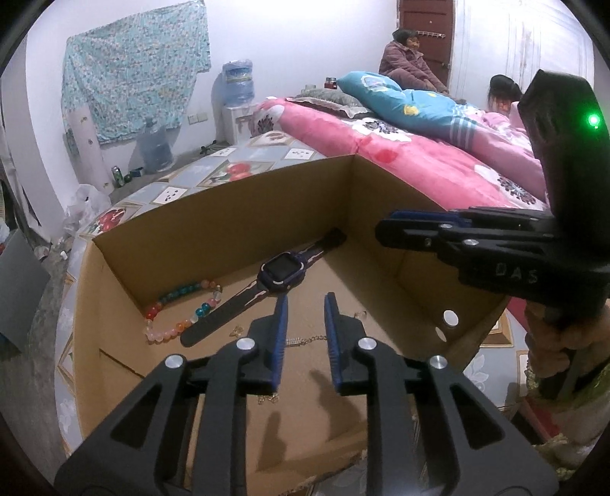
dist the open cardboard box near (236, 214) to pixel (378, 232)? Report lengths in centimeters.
approx. 14.2cm
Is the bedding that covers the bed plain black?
No, the bedding is mostly pink with some blue.
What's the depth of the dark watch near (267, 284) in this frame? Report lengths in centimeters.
approx. 24.6cm
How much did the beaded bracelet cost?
The photo can't show its price.
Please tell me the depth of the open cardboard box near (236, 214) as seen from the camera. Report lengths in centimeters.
approx. 22.5cm
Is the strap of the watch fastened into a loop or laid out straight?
Laid out straight
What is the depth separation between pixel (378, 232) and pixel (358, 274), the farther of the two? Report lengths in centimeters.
approx. 12.5cm
